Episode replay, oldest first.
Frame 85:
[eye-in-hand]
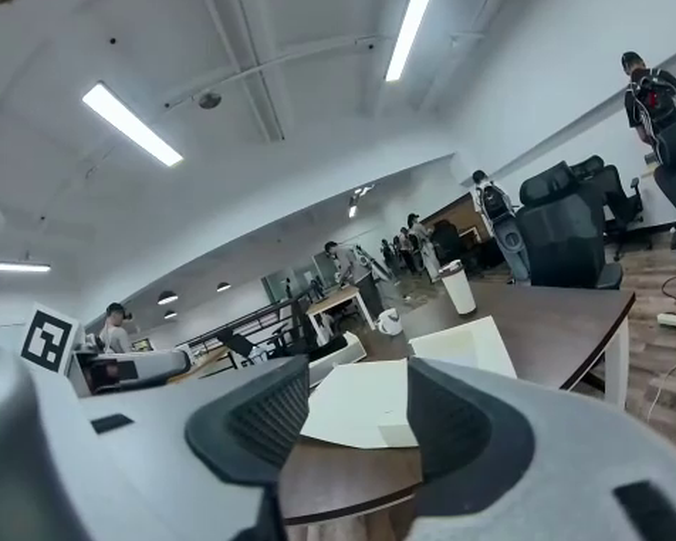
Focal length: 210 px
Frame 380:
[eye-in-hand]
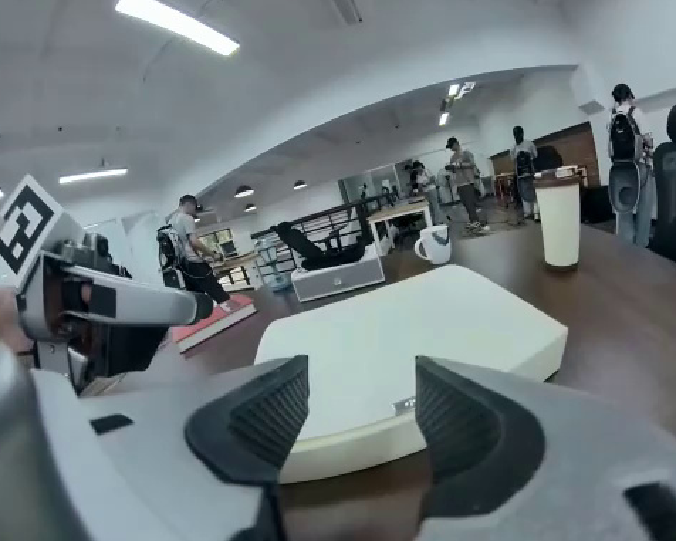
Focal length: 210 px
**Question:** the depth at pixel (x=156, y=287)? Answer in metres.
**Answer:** Pixel (x=156, y=287) is at a depth of 0.13 meters.

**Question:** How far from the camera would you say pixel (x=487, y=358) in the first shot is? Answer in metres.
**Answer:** From the lens, pixel (x=487, y=358) in the first shot is about 0.35 meters away.

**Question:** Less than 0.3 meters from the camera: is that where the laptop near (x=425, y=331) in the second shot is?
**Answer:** Yes.

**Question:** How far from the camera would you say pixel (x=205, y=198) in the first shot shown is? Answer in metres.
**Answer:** The estimated depth of pixel (x=205, y=198) in the first shot shown from the camera is 2.98 meters.

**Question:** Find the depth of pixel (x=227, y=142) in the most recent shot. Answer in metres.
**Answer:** Pixel (x=227, y=142) in the most recent shot lies at roughly 2.99 meters from the camera.

